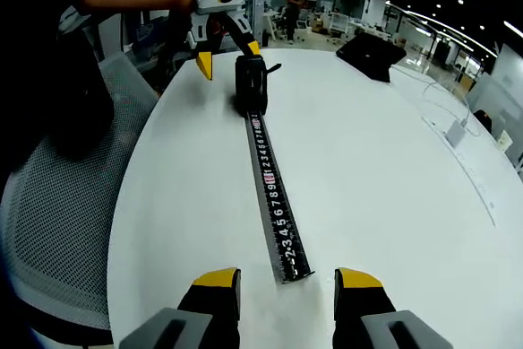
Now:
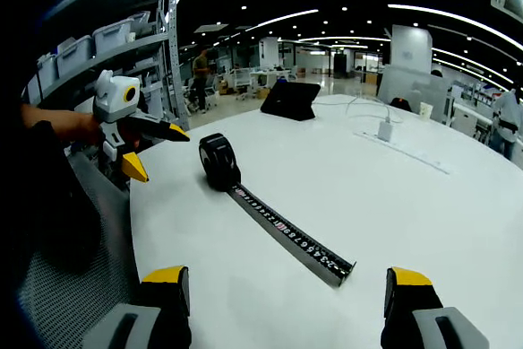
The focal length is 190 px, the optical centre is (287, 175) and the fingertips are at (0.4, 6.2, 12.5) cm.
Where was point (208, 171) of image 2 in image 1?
[237, 90]
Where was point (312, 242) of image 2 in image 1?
[288, 215]
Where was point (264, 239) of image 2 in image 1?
[246, 184]
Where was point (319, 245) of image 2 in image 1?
[293, 223]
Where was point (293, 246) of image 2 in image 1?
[265, 208]
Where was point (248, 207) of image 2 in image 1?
[252, 142]
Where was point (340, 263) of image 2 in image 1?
[300, 259]
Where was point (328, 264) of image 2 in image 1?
[287, 251]
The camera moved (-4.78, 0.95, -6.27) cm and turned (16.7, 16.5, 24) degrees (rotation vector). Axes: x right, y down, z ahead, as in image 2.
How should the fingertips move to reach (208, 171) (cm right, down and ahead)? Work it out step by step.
Same point in image 1: (237, 90)
Lens distortion: small
Corrected for the turn = (237, 90) rotated by (-16.7, -16.5, -24) degrees = (156, 182)
Shift in x = 156 − 208 = -52 px
Pixels from centre = 156 − 287 = -131 px
Depth = (focal length × move right − pixels from centre × move ahead) / shift = (190 × (-4.78) − (-131) × (-6.27)) / (-52) = (-908.2 − 821.37) / (-52) = -1729.57 / (-52) = 33.3 cm
Right of the camera ≈ -14.9 cm
Down from the camera ≈ -0.7 cm
From the fingertips = (right, down, depth) − fingertips = (-14.9, -0.7, 33.3) − (0.4, 6.2, 12.5) = (-15.3, -6.9, 20.8) cm
Between the fingers? no
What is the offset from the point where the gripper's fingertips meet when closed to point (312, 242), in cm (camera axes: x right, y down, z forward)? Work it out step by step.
Same point in image 1: (288, 215)
Lens distortion: small
Corrected for the turn = (288, 215) rotated by (-16.7, -16.5, -24) degrees = (262, 287)
Shift in x = 262 − 312 = -50 px
Pixels from centre = 262 − 287 = -25 px
Depth = (focal length × move right − pixels from centre × move ahead) / shift = (190 × (-4.78) − (-25) × (-6.27)) / (-50) = (-908.2 − 156.75) / (-50) = -1064.95 / (-50) = 21.3 cm
Right of the camera ≈ 2.8 cm
Down from the camera ≈ 7.8 cm
From the fingertips = (right, down, depth) − fingertips = (2.8, 7.8, 21.3) − (0.4, 6.2, 12.5) = (2.4, 1.6, 8.8) cm
Between the fingers? no
